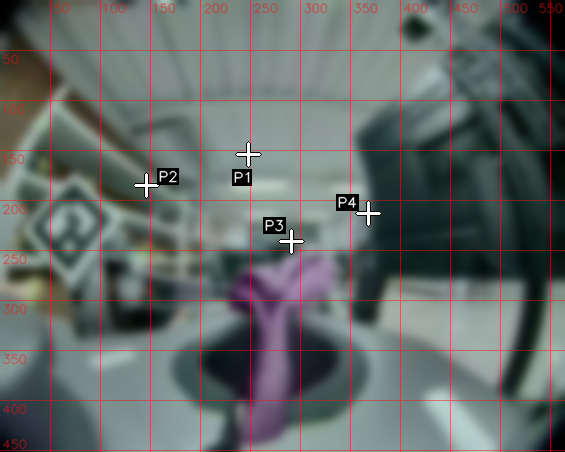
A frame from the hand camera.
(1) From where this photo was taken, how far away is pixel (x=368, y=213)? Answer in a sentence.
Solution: Measured from the camera, pixel (x=368, y=213) is 0.59 m away.
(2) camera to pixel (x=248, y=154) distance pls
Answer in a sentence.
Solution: The scene depth at pixel (x=248, y=154) is 2.53 m.
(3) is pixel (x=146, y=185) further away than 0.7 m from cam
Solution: yep
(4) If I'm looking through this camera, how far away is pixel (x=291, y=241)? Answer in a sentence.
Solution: From where the picture was taken, pixel (x=291, y=241) is about 2.51 m away.
